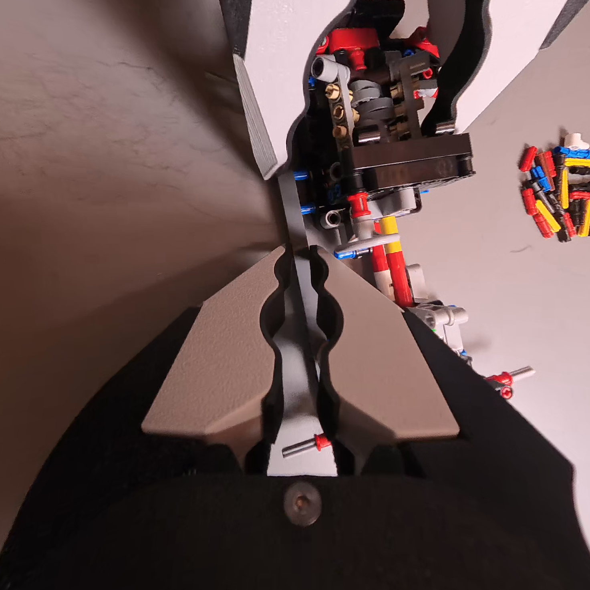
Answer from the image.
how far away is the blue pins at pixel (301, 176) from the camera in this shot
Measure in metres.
0.146 metres
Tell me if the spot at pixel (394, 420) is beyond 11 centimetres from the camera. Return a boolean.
False
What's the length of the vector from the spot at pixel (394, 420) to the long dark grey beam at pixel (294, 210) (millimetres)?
105 millimetres
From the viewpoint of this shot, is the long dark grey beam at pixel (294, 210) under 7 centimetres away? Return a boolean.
False
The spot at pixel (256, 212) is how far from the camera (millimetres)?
153 millimetres
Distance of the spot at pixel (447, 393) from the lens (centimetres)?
7.1 centimetres
